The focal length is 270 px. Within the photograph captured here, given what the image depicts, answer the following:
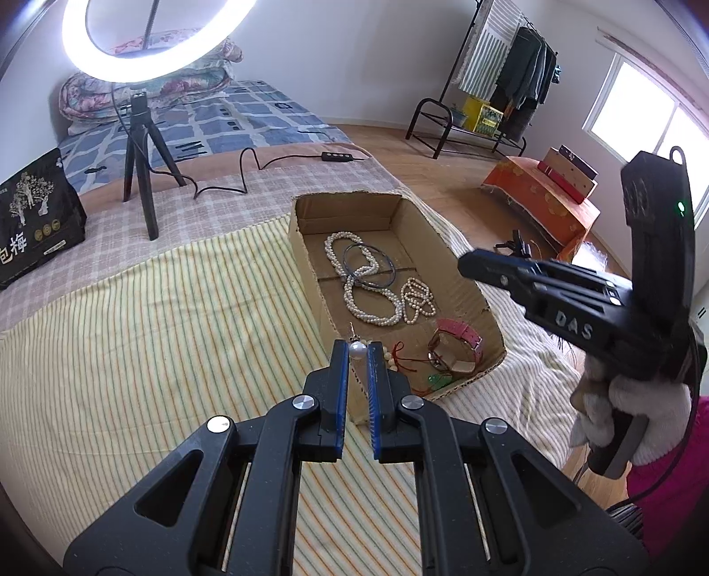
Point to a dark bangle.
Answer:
[369,266]

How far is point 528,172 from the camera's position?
1.303m

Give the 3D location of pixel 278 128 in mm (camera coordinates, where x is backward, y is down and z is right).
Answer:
(-654, -419, -213)

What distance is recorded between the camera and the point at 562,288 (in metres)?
0.110

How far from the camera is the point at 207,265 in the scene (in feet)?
0.948

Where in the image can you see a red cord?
(405, 356)

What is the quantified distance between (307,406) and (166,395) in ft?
0.661

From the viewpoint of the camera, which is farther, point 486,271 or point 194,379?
point 194,379

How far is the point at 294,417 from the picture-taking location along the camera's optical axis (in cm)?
7.1

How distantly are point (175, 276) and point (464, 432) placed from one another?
31.6cm

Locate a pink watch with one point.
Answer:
[458, 343]

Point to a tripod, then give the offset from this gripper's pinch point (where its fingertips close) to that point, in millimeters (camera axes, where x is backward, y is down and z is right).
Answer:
(142, 169), offset (-128, -182, -283)

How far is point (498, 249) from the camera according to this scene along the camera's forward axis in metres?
1.123

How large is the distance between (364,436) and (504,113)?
2601 mm

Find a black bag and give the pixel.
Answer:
(36, 222)

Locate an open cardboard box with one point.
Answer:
(461, 275)

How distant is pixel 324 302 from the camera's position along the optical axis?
225mm

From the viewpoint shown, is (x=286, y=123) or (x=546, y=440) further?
(x=286, y=123)

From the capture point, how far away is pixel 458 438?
6.6 centimetres

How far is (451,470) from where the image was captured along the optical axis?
5.1 cm

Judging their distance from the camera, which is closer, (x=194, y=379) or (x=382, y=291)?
(x=194, y=379)

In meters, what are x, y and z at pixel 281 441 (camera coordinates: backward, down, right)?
(-0.061, 0.043, -0.020)

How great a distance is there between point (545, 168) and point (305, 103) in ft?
5.413
